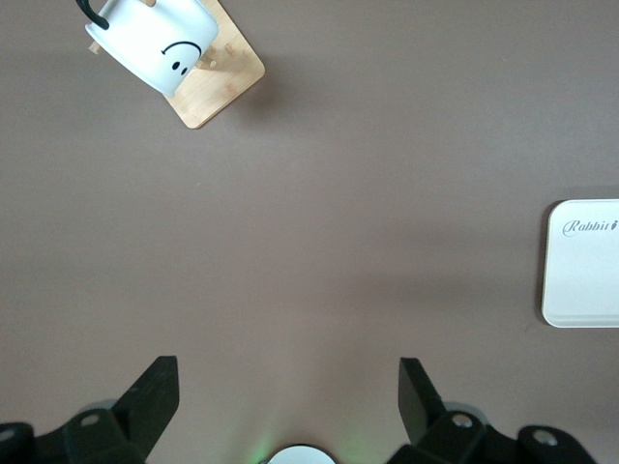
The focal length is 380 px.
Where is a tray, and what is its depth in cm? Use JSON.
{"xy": [586, 265], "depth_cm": 62.9}
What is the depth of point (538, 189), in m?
0.618
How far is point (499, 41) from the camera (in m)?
0.585
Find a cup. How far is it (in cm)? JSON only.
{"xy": [159, 38], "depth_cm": 33.2}
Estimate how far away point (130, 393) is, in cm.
11.8
